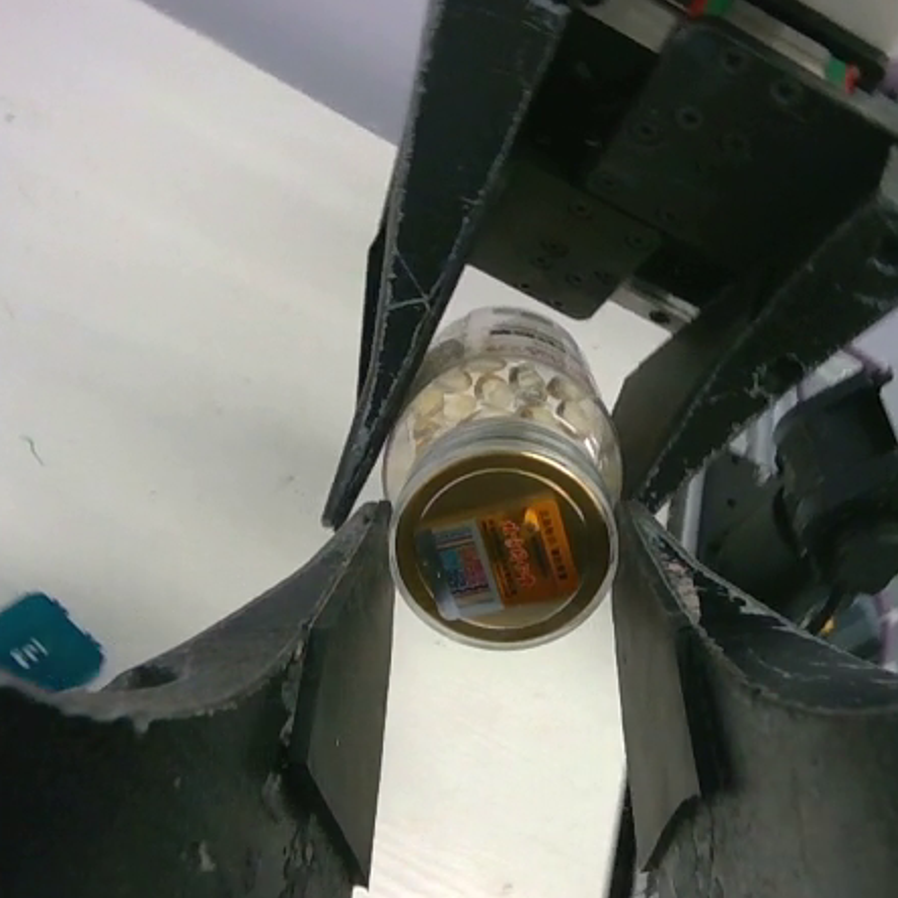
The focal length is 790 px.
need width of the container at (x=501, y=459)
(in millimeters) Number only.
46
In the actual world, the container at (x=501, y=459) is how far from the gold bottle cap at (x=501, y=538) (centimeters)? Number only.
1.4
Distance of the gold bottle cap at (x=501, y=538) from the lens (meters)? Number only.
0.135
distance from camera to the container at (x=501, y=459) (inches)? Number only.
5.2
